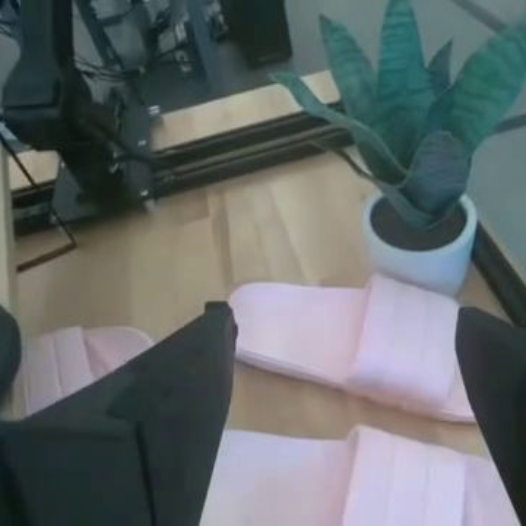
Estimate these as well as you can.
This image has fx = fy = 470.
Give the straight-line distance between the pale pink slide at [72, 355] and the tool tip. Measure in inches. The gap is 13.8 in.
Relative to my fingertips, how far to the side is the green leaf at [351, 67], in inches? 1.2 in right or so.
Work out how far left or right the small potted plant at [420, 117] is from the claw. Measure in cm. 7.6 cm right to line up with the small potted plant at [420, 117].
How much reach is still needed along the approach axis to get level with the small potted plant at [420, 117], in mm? The small potted plant at [420, 117] is 260 mm ahead.
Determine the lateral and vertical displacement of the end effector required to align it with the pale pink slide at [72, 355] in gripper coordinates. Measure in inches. Aligning the claw with the pale pink slide at [72, 355] in gripper coordinates takes 7.9 in left and 6.1 in down.
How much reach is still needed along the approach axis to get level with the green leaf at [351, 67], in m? Looks like 0.303 m.
